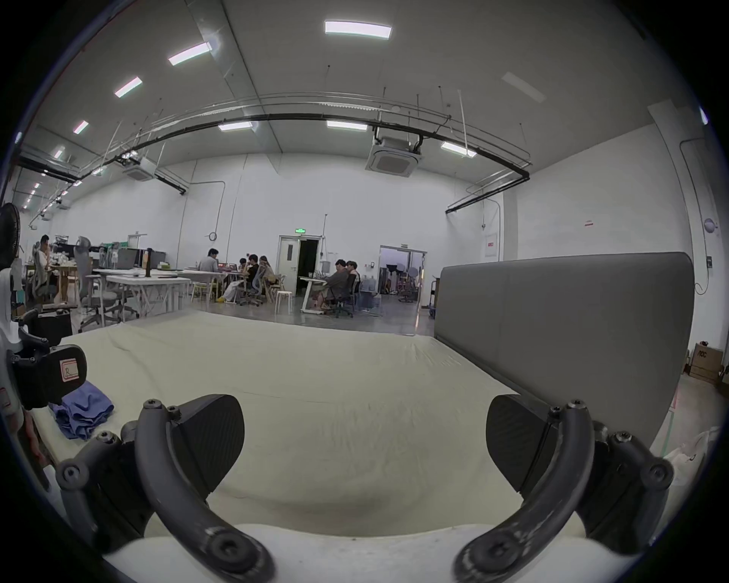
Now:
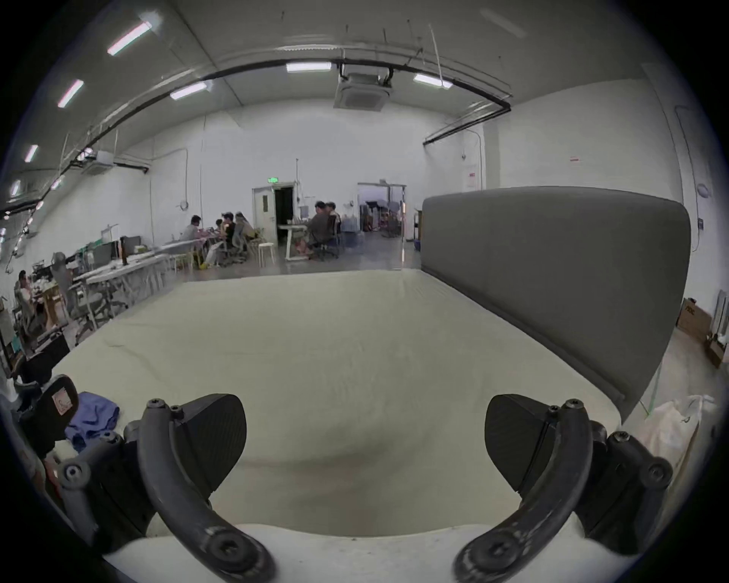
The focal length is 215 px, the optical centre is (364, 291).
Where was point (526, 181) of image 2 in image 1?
[542, 250]
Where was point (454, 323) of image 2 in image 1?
[462, 391]
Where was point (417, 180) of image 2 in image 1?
[437, 248]
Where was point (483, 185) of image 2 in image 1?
[501, 256]
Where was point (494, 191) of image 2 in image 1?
[510, 262]
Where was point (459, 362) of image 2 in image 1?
[464, 428]
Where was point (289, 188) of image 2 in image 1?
[315, 241]
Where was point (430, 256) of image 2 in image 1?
[444, 323]
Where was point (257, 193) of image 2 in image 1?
[283, 241]
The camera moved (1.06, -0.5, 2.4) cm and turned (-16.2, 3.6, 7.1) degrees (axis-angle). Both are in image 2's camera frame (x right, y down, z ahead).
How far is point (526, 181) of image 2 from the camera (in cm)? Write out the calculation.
In image 1: (542, 250)
Lens distortion: too large to triangulate
Depth ≈ 500.5 cm
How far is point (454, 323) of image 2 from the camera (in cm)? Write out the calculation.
In image 1: (462, 391)
Lens distortion: too large to triangulate
Depth ≈ 72.2 cm
